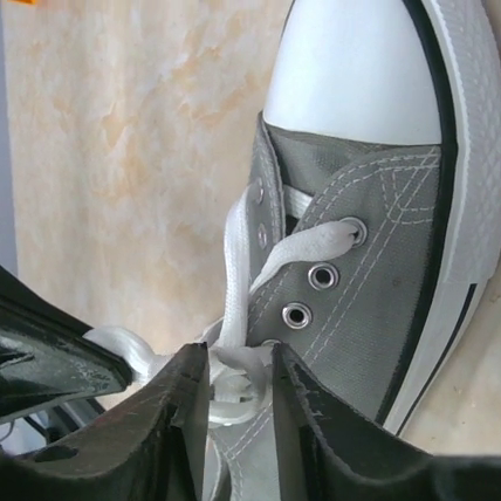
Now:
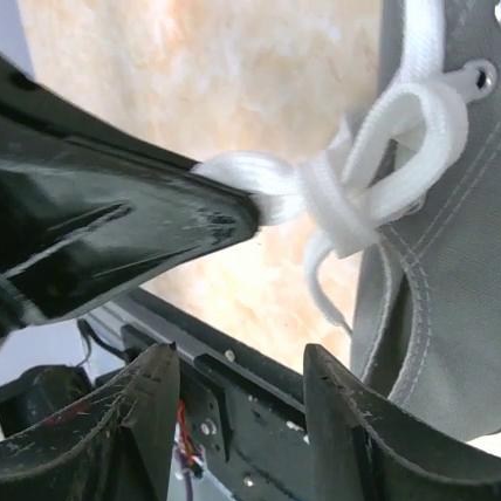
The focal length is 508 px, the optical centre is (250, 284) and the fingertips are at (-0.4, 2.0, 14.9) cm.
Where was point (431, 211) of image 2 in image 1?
[243, 426]
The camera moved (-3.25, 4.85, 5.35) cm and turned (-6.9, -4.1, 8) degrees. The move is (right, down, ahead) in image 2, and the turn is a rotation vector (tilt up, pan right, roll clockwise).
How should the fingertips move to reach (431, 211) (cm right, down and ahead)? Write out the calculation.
Same point in image 1: (243, 426)
Lens distortion: small
Without the rotation = (243, 426) rotated by (6.9, 4.1, -8) degrees = (294, 359)
Parallax in y = 359 − 211 = 148 px
Pixels from centre = 359 − 284 = 75 px
Depth = (focal length × move down − pixels from centre × move ahead) ÷ parallax = (508 × 4.85 − 75 × 5.35) ÷ 148 = (2463.8 − 401.25) ÷ 148 = 2062.55 ÷ 148 = 13.9 cm
Right of the camera = (x − centre x) × depth ÷ focal length = (431 − 250) × 13.9 ÷ 508 = 5.0 cm
Down from the camera = (y − centre y) × depth ÷ focal length = (211 − 284) × 13.9 ÷ 508 = -2.0 cm
Offset = (right, down, depth) − fingertips = (5.0, -2.0, 13.9) − (-0.4, 2.0, 14.9) = (5.4, -4.0, -1.0) cm
Between the fingers? no
